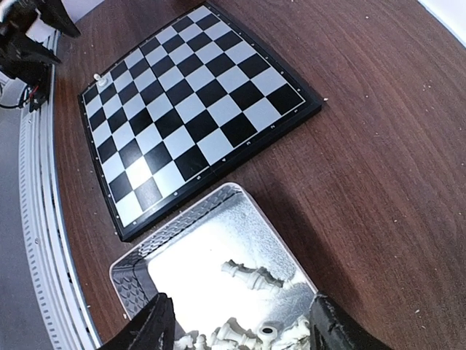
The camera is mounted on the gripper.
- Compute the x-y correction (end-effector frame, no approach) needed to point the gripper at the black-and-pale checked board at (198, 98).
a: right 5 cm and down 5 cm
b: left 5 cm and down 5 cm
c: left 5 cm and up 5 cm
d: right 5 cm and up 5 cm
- c
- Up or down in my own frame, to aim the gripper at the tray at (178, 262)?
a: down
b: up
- a
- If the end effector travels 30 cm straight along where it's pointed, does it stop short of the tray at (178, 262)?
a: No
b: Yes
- a
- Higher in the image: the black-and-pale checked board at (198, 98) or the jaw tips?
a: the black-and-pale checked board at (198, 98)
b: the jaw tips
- a
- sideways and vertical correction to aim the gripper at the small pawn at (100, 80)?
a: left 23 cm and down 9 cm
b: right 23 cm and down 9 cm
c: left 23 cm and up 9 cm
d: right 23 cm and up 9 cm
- c
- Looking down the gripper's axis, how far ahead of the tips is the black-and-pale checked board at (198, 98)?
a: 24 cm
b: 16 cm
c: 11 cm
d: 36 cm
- a
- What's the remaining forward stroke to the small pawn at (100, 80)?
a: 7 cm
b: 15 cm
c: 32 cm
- c
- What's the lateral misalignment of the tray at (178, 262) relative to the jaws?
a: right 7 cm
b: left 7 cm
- b
